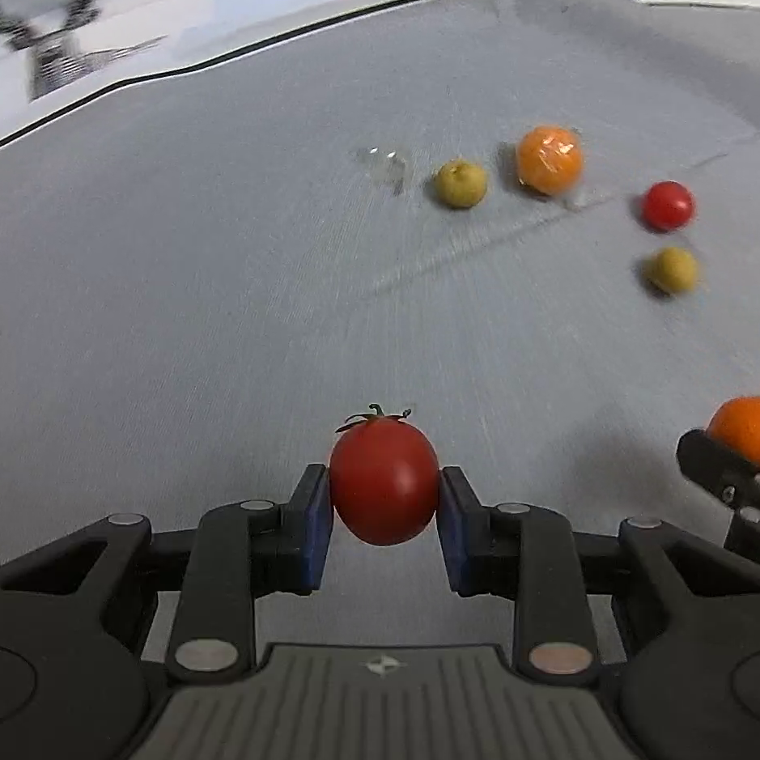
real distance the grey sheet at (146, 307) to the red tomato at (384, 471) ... 18.8 centimetres.
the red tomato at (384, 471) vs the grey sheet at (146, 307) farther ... The grey sheet.
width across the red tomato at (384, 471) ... 2.5 centimetres.
